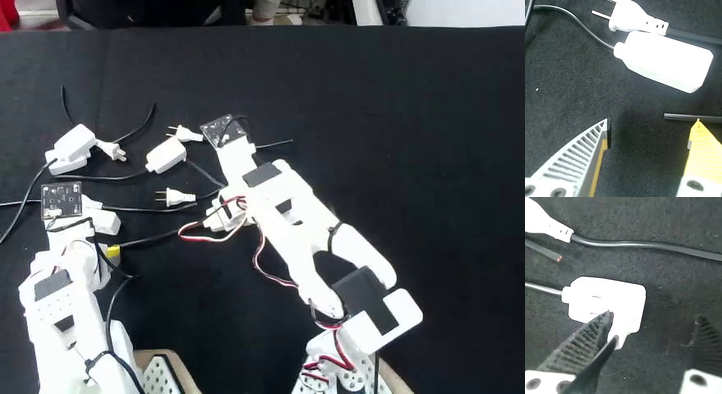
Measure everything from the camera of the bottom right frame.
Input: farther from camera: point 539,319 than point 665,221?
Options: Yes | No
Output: Yes
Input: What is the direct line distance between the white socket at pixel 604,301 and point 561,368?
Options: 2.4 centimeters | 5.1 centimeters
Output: 5.1 centimeters
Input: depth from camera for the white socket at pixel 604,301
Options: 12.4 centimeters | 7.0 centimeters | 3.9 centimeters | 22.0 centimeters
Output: 12.4 centimeters
